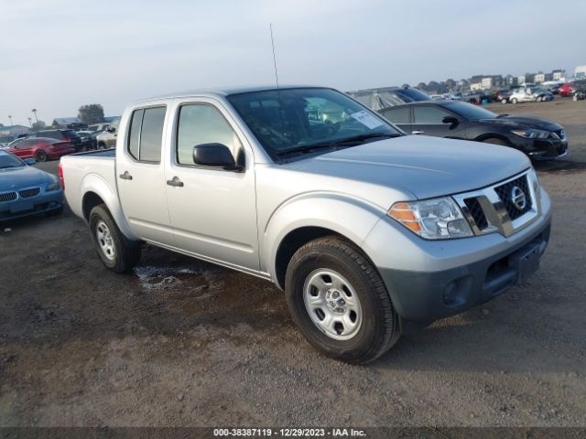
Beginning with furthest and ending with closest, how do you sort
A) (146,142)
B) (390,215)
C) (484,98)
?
(484,98)
(146,142)
(390,215)

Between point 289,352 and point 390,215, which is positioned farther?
point 289,352

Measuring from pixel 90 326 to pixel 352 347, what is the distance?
2.41m

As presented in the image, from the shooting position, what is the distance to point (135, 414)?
290 cm

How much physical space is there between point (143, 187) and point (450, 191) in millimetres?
2902

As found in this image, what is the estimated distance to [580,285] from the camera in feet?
13.1

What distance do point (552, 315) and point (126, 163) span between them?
3.92 meters

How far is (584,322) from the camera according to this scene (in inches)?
135

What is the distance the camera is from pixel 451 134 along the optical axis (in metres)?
9.32

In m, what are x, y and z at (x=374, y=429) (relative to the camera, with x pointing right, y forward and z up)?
(0.43, 2.59, -1.12)

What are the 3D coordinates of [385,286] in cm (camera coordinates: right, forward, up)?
(54, 282, -39)

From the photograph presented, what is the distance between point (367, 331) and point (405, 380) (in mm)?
394

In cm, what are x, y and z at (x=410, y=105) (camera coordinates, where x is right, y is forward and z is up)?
(243, 1003, 236)

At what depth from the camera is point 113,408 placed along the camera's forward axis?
2996mm

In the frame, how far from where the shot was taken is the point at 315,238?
329 cm

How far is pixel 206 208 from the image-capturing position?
388cm

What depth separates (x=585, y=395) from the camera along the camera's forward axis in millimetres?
2686

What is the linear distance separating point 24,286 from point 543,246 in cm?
518

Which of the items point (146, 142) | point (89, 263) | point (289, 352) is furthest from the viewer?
point (89, 263)

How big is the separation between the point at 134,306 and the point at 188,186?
4.50 ft

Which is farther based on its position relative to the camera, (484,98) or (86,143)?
(484,98)

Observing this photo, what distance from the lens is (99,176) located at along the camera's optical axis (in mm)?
5195
